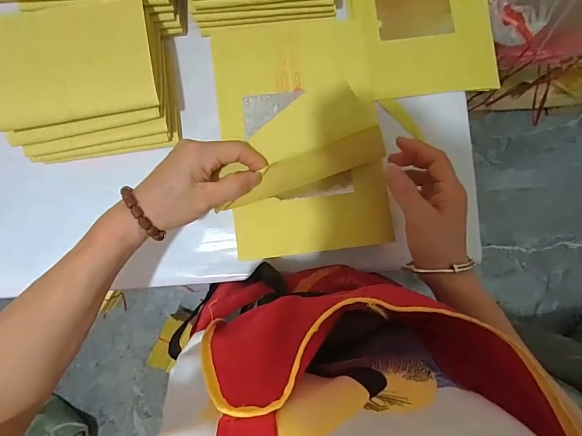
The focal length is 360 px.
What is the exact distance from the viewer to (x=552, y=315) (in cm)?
134.8

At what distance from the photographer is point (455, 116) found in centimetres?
42.8

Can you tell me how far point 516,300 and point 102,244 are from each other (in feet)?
4.736

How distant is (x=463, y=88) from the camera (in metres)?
0.420

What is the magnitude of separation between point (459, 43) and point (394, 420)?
41.2 centimetres

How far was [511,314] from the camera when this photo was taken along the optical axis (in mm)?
1295

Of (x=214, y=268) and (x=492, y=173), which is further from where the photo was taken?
(x=492, y=173)

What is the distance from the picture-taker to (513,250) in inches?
53.26

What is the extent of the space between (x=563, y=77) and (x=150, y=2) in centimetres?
133.5

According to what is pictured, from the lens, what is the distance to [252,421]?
15.3cm

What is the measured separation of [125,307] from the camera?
1.250 m

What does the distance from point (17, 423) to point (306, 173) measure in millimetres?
289

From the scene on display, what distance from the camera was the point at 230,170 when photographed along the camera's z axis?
0.319m

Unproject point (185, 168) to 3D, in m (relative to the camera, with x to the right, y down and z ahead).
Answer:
(-0.081, -0.038, 0.271)

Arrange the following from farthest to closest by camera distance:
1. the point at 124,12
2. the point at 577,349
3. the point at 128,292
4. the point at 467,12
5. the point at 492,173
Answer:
the point at 492,173 → the point at 128,292 → the point at 577,349 → the point at 467,12 → the point at 124,12

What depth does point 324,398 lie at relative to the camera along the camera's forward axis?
169mm

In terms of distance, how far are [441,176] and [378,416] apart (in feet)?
0.698

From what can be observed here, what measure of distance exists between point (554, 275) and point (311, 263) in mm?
1319

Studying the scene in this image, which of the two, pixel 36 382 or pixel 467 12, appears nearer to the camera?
pixel 36 382

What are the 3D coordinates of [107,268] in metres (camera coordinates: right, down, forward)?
(-0.141, 0.039, 0.270)

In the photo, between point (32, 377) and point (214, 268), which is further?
point (214, 268)

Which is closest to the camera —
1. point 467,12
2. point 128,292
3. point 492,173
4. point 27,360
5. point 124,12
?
point 27,360

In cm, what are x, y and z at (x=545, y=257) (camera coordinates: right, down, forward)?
(91.0, 13.9, 135.1)
